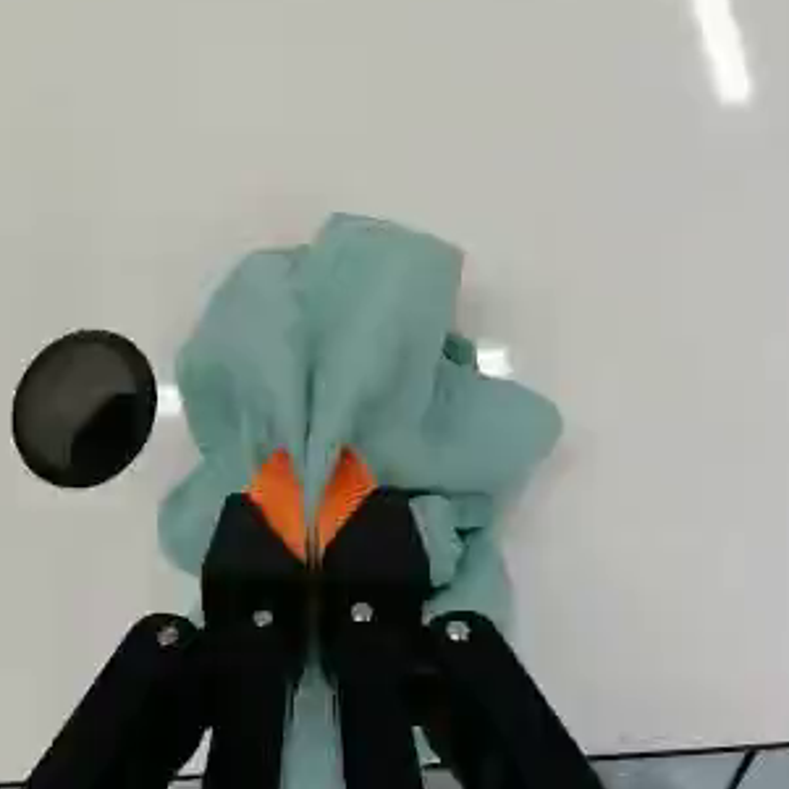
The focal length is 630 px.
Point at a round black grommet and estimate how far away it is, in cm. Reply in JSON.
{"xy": [82, 423], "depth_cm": 32.1}
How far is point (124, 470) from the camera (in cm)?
31.1
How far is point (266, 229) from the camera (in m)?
0.334
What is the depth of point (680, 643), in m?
0.243
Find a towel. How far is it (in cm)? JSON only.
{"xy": [326, 349], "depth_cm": 19.2}
